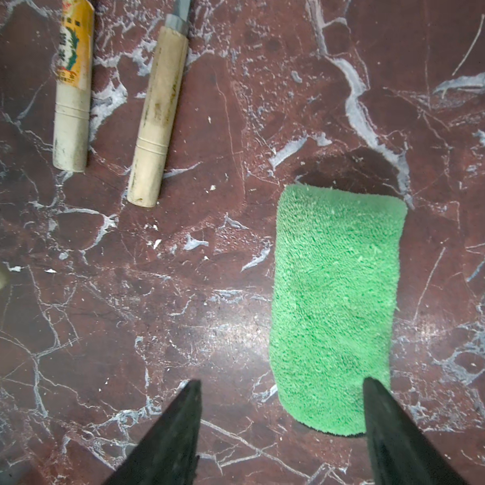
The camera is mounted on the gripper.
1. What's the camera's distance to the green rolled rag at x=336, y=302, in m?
roughly 0.167 m
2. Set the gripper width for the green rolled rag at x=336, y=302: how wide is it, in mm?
roughly 78 mm
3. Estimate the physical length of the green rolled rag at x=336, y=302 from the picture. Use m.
roughly 0.159 m
